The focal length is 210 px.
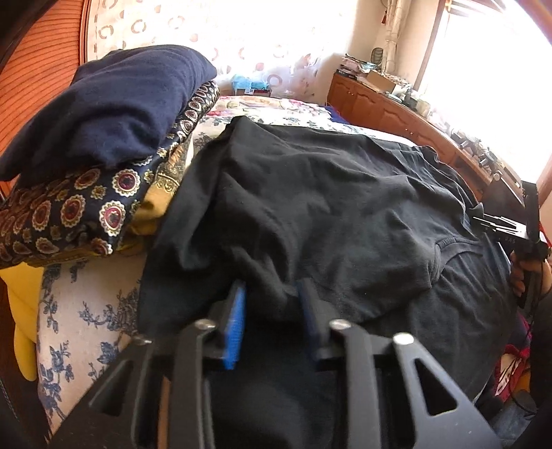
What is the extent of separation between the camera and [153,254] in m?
0.109

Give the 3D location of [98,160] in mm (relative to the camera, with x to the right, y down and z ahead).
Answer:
(-76, -30, 65)

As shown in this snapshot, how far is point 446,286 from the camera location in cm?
14.9

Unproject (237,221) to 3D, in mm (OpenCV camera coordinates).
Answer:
(-24, -5, 134)

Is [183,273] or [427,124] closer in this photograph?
[183,273]

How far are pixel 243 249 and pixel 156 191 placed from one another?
0.209 feet

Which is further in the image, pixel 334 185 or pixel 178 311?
pixel 334 185

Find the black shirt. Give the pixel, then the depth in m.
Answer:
(328,207), 0.175 m

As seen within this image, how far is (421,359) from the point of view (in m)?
0.051

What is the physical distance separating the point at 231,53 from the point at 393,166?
6.137ft

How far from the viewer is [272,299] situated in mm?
109

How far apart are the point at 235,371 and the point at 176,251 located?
0.074 m

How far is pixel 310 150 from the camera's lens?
238mm

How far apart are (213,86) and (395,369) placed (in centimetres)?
30.6

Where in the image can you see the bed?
(86,317)

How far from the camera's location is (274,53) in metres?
1.427

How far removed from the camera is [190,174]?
0.154 m

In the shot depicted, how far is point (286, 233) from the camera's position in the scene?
14.1cm

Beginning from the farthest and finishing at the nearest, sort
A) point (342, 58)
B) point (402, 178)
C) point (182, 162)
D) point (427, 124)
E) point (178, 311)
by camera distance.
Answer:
1. point (342, 58)
2. point (427, 124)
3. point (402, 178)
4. point (182, 162)
5. point (178, 311)
